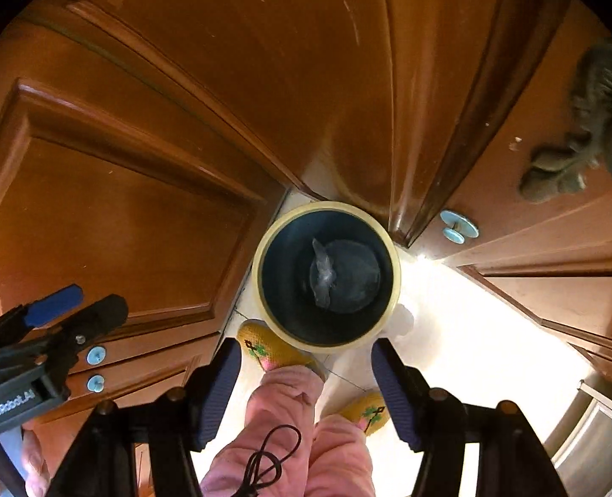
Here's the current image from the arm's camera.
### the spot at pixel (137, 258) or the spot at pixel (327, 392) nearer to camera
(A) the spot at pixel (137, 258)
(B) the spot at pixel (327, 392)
(A)

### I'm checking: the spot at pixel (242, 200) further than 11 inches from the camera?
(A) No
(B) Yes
(B)

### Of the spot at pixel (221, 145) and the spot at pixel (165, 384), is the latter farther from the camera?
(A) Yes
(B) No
(A)

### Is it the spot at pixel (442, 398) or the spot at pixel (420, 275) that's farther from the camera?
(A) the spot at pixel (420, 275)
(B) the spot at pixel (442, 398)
(A)

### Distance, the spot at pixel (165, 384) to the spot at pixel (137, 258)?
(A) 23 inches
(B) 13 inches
(B)

